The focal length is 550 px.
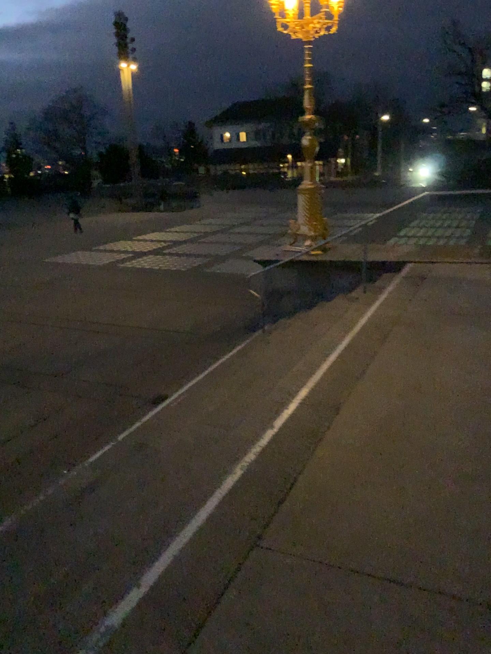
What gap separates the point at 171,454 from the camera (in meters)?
3.59

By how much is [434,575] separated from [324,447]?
999mm

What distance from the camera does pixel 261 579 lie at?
6.68ft

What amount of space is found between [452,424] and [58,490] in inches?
111

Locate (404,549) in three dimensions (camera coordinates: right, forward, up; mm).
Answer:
(628, 2143, -903)

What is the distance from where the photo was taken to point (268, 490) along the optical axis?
258 centimetres

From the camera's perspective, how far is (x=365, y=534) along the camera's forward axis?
7.36 feet

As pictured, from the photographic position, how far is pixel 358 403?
341cm

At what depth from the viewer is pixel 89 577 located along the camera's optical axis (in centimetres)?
231

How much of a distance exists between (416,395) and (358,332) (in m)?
1.37

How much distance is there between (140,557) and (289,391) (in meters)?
1.78

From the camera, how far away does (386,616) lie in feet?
6.06

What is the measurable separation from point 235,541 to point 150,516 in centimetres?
65

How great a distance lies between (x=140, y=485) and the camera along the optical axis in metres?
3.27

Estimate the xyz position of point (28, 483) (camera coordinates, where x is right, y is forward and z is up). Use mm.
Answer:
(-1863, 4695, -1406)

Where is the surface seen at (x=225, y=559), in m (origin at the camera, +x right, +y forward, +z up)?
(-0.08, 2.15, -0.95)

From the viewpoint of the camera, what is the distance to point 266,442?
3012 mm
